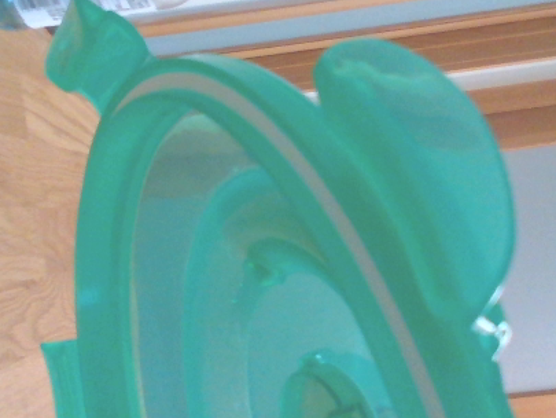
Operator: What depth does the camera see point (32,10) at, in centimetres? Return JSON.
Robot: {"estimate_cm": 56.1}
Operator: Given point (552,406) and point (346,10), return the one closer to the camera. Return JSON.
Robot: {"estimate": "point (346,10)"}
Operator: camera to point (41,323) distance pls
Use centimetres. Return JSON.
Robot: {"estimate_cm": 63.1}
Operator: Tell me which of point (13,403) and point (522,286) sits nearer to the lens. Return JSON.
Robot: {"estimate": "point (13,403)"}
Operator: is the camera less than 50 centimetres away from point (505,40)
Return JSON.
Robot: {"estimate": false}
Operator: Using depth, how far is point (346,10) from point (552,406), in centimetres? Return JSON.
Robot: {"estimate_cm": 57.8}
